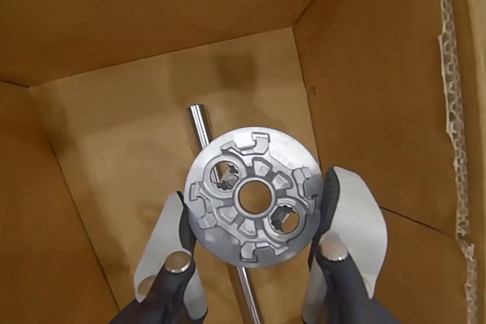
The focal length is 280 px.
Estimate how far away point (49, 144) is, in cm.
21.7
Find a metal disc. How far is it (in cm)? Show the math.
Position in the image: (243, 236)
Edge pixels: (245, 266), (259, 127)
Size in the image = sqrt((259 - 245)**2 + (266 - 127)**2) = 140 px
True size ~ 5.7 cm
Depth = focal length * true size / size in the image = 280 * 5.7 / 140 = 11.4 cm
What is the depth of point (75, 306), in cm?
19.2
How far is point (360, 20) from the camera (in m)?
0.153
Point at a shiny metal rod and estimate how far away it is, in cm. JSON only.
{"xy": [253, 318], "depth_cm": 27.0}
